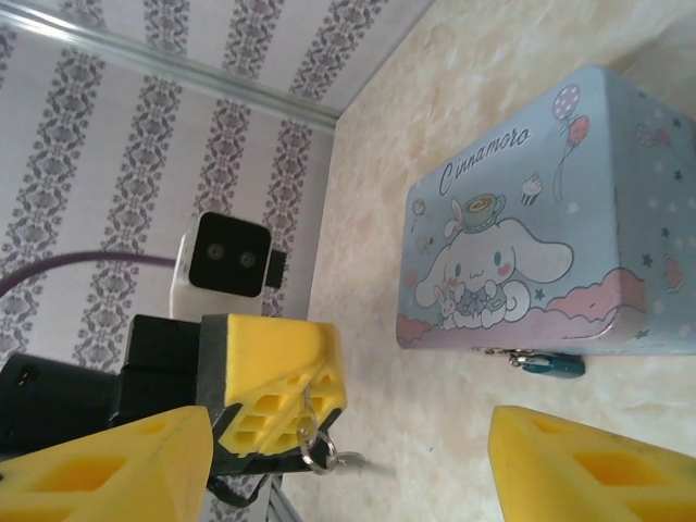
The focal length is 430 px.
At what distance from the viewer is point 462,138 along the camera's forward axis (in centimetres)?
42.4

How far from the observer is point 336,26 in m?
0.68

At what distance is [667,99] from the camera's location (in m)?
0.24

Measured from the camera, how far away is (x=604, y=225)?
0.17m

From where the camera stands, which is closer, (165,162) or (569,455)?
(569,455)

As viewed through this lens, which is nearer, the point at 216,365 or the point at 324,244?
the point at 216,365

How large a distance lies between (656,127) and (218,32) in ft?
2.38

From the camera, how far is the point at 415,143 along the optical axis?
0.52 meters

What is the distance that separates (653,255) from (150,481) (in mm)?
197

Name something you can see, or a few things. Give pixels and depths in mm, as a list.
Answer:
- small grey key (375, 470): 452 mm
- pale-blue cartoon tin (522, 250): 213 mm
- teal padlock (552, 364): 243 mm

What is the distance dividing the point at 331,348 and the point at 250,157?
77.3 centimetres

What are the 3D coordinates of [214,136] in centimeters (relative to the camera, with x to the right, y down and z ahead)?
(-26.2, -25.3, 83.7)

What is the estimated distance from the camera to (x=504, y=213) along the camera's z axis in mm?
231

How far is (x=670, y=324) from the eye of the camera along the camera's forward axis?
174 millimetres

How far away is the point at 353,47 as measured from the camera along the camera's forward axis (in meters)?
0.72

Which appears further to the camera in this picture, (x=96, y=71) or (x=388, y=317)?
(x=96, y=71)

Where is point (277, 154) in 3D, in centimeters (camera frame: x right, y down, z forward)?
(-14.5, -22.8, 88.2)

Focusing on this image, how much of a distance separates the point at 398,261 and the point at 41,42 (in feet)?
2.44
